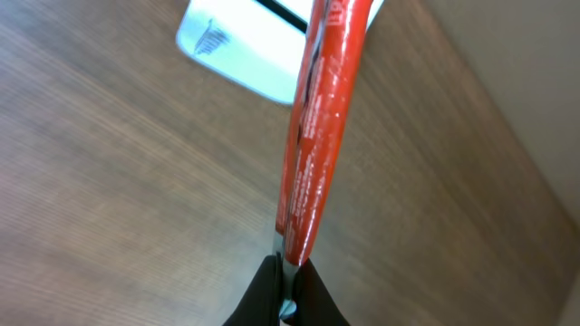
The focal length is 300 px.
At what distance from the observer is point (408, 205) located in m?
0.305

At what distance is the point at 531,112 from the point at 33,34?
1.513 ft

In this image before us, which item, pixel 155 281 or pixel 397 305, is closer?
pixel 155 281

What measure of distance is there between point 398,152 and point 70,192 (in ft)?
0.875

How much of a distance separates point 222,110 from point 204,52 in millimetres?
42

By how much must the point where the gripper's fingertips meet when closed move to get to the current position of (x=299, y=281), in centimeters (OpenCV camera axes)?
(0.3, -0.5, -2.1)

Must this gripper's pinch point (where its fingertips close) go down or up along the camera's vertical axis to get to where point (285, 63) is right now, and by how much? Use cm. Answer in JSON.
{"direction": "up", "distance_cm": 9.1}

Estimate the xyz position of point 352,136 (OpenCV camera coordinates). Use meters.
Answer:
(0.058, -0.023, 0.262)

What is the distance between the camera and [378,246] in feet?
0.955

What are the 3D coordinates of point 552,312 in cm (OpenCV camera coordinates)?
(45.4, 25.8, 49.9)

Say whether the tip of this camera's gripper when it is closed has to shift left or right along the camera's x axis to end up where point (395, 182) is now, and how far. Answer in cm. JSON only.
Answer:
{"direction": "right", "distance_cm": 10.8}

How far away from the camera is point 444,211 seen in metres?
0.335

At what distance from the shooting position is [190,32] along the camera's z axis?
0.163 meters

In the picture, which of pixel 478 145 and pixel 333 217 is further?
pixel 478 145

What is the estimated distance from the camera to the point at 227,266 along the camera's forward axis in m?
0.221

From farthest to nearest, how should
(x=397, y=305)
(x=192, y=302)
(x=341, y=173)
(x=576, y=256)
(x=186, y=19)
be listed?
1. (x=576, y=256)
2. (x=397, y=305)
3. (x=341, y=173)
4. (x=192, y=302)
5. (x=186, y=19)

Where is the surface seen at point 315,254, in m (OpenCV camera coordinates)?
(0.025, 0.080, 0.257)

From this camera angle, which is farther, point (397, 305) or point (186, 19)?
point (397, 305)

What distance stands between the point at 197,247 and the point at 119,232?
0.168 ft

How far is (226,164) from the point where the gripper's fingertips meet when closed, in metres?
0.130

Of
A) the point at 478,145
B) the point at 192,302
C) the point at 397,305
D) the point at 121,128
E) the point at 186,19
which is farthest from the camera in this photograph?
the point at 478,145

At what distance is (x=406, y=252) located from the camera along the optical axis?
31.2 centimetres

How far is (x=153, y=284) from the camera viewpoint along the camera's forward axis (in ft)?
0.648

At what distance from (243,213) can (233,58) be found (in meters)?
0.111

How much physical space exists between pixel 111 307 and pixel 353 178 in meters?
0.207

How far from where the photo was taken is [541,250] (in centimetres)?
45.9

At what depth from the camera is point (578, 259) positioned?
530 mm
